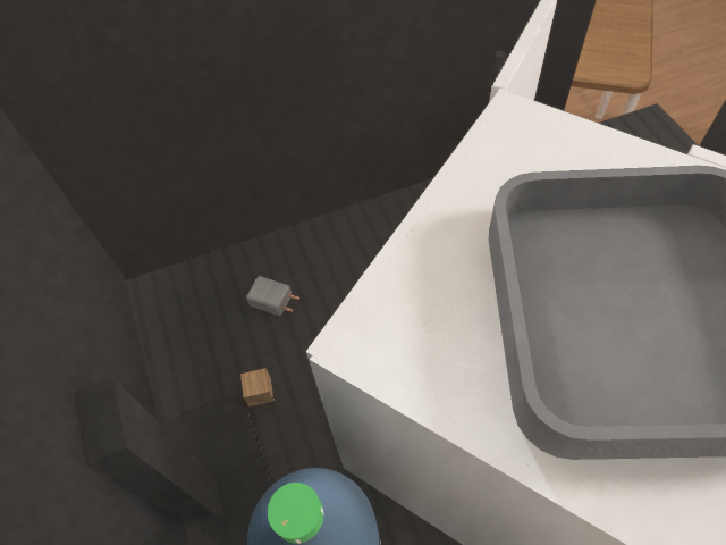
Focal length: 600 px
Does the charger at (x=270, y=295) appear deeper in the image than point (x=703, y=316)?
Yes
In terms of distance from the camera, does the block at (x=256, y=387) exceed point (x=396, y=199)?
No
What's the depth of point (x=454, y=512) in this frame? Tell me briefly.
Its depth is about 521 mm.
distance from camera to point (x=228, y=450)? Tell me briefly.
Around 663 mm.
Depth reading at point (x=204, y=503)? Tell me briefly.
It's about 554 mm away.
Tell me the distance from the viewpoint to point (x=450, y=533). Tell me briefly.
Maybe 596 mm.
